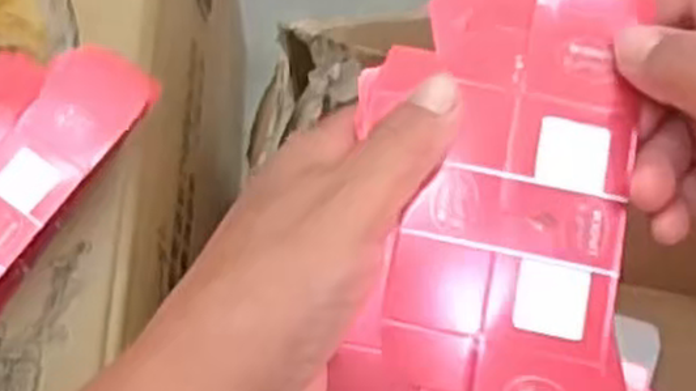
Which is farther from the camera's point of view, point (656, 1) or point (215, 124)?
point (215, 124)

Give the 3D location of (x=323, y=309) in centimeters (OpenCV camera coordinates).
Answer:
(-0.7, 3.4, 28.3)

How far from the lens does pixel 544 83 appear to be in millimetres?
348

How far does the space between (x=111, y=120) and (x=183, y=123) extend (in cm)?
9.3

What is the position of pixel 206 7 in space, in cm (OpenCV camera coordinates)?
(-9.4, -12.5, 63.9)

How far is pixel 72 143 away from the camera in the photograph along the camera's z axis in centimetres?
46.5

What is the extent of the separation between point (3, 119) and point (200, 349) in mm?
255

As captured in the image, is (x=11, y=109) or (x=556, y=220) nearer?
(x=556, y=220)

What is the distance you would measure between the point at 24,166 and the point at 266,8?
16.98 inches

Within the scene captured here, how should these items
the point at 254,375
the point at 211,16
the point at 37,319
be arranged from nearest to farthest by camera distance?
the point at 254,375 → the point at 37,319 → the point at 211,16

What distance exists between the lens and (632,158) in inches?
13.44

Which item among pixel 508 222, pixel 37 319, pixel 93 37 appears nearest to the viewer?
pixel 508 222

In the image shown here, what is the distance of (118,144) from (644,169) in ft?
0.857

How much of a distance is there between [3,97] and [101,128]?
5.2 centimetres

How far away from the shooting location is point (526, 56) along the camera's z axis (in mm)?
349

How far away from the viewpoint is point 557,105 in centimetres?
34.6

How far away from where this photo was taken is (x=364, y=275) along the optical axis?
0.295 meters

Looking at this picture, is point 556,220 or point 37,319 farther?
point 37,319

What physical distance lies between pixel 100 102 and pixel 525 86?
231 millimetres

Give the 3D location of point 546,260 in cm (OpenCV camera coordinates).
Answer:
(6.8, 2.2, 32.9)

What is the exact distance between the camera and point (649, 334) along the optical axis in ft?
2.469

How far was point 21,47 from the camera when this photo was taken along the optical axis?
0.485 m

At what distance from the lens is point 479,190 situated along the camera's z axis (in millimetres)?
335
